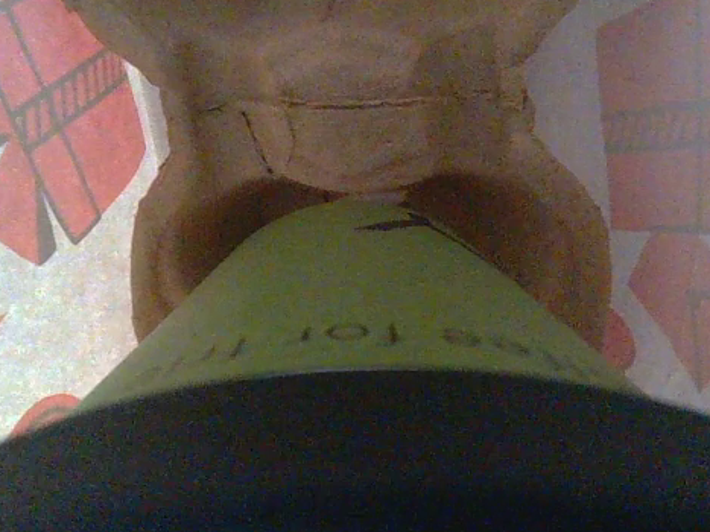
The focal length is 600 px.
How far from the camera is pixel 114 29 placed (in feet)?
0.402

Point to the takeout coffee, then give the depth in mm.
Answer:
(364,303), 73 mm

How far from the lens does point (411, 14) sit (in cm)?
12.3

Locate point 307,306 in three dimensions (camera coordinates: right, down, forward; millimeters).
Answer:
(-6, 5, 74)

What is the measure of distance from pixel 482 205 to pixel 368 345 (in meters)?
0.079

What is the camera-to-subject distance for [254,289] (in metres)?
0.084

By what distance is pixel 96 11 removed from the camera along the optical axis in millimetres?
122

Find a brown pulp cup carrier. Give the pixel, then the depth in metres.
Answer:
(364,90), 0.122 metres

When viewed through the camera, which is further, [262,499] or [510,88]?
[510,88]

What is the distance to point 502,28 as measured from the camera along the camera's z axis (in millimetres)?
124

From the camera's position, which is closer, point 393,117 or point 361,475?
point 361,475

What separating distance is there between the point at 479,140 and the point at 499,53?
0.018 metres

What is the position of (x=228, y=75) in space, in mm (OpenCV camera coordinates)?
(-26, -39, 124)

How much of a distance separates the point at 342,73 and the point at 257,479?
0.094m

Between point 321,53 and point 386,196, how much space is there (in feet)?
0.104

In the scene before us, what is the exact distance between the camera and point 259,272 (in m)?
0.091

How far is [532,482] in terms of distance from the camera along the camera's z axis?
0.043 metres

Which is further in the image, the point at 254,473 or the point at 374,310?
the point at 374,310

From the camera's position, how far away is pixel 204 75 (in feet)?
0.408
